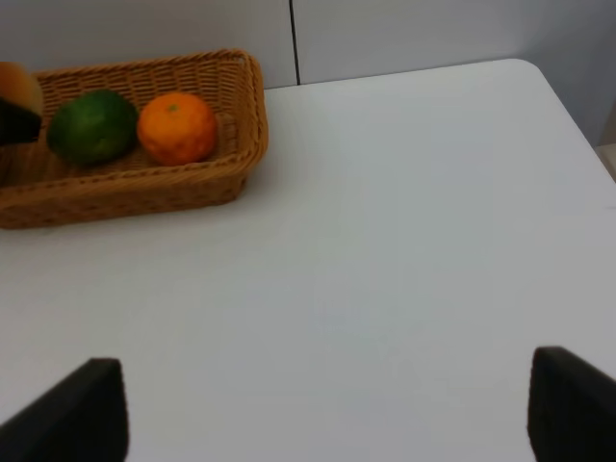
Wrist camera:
Query: How much distance separates the camera from the spot at (346, 64)?
Result: approximately 68.0 centimetres
Query: How much distance separates the camera from the spot at (576, 80)?
Result: approximately 72.2 centimetres
Query: How much distance separates the camera from the spot at (44, 379)?
Result: approximately 43.7 centimetres
Query: How much distance separates the camera from the spot at (102, 145)?
Result: approximately 56.3 centimetres
Query: How much distance separates the camera from the spot at (122, 85)?
Result: approximately 63.4 centimetres
Query: How much distance separates the camera from the spot at (349, 263)?
Result: approximately 49.0 centimetres
